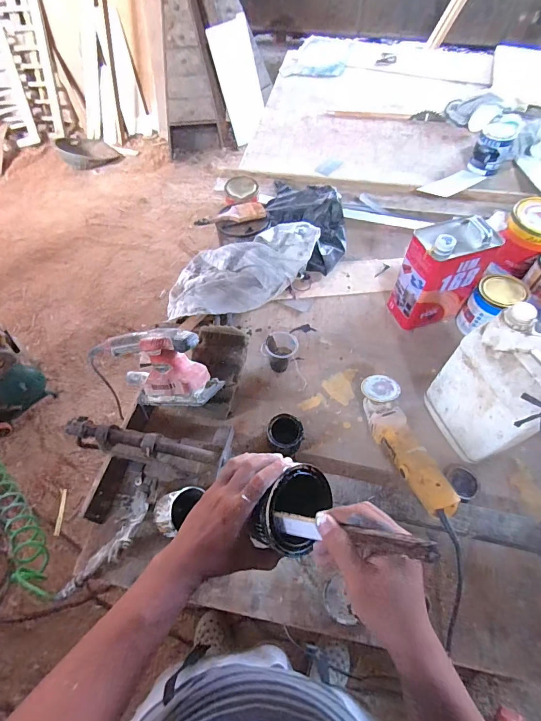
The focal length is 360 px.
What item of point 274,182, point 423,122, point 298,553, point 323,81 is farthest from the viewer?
point 323,81

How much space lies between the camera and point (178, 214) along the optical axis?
89.73 inches

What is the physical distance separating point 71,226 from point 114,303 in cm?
80.3

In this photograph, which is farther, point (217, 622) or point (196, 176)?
point (196, 176)

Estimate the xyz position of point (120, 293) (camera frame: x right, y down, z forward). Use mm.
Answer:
(-824, -366, 1975)

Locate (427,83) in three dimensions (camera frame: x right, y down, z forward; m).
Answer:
(0.676, -1.197, 1.550)

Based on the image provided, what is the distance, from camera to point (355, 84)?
1604 millimetres

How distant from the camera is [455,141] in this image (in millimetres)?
1324

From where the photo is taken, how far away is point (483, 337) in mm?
588

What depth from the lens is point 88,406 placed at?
1.645 m

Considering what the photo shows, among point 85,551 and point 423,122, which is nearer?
point 85,551

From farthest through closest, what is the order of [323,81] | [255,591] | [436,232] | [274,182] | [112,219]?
[112,219] → [323,81] → [274,182] → [436,232] → [255,591]

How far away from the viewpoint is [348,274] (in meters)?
1.020

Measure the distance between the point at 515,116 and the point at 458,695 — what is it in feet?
5.879

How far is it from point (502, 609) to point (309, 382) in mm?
534

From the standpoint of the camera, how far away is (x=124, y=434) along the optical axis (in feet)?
2.298

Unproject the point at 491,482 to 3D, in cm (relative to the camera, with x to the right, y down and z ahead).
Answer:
(44.6, 24.6, 72.4)

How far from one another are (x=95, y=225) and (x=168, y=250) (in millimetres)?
637

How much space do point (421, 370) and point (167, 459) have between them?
599 mm

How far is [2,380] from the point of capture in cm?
143.2

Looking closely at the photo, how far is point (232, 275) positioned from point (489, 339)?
2.049 feet

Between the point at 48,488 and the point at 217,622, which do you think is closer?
the point at 217,622

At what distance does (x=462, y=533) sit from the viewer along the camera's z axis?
2.076 ft
